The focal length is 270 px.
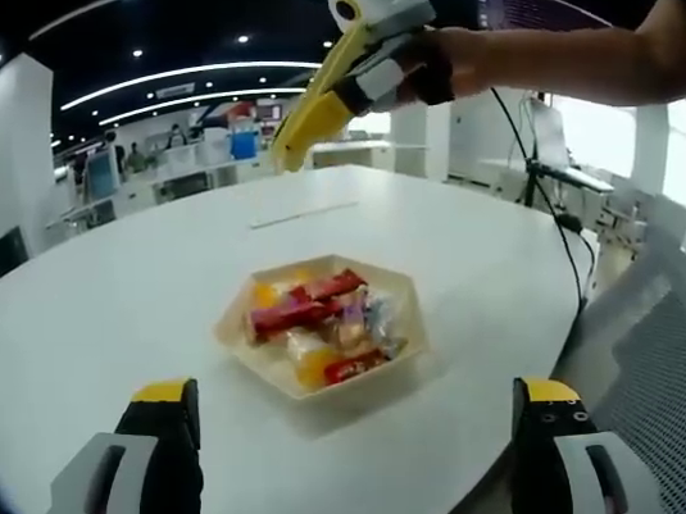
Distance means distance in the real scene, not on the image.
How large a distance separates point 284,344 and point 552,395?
0.220 m

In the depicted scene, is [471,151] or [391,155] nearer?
[391,155]

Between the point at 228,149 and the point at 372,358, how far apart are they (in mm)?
2628

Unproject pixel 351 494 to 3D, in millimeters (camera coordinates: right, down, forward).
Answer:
(4, 154, 126)

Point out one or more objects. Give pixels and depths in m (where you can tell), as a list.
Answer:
- black cable (558, 226)
- grey mesh chair (672, 376)
- white oval table (127, 286): 0.364 m
- red bar (299, 313): 0.246 m
- beige hexagonal container (412, 327): 0.261 m

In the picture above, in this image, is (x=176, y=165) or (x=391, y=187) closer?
(x=391, y=187)

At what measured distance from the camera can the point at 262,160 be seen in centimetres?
238.2

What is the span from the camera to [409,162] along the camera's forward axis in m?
4.276

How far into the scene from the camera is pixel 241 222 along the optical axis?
62.2 cm

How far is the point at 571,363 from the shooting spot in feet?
0.646

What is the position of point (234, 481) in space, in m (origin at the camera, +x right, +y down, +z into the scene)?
(-0.079, 0.155, 0.129)

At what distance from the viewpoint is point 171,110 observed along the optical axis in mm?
4829

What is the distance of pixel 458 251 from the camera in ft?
1.448

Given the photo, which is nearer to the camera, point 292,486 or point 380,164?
point 292,486

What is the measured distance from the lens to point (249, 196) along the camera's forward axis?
33.90 inches

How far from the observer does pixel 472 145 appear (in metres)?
4.305

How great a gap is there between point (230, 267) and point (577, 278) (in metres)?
0.592

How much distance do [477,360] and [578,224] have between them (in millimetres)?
634
